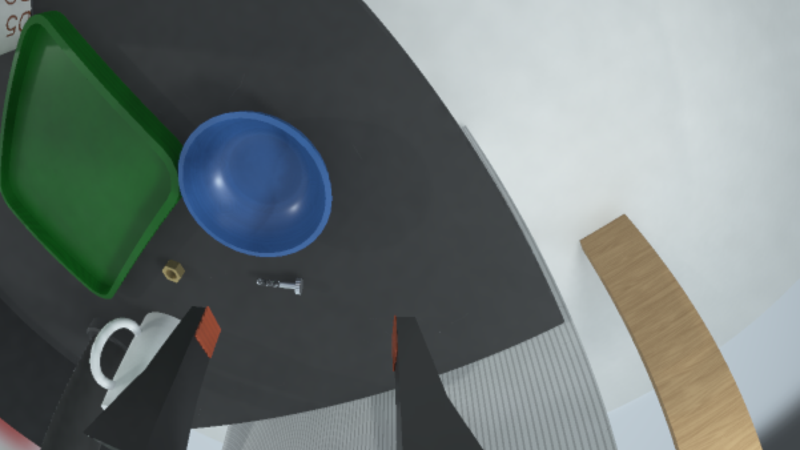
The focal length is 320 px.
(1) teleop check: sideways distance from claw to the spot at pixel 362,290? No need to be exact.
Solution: right: 0.02m
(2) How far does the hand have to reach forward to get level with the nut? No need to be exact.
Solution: 0.09m
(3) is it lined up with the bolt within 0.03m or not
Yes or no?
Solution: no
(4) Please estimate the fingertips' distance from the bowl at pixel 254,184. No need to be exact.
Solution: 0.09m
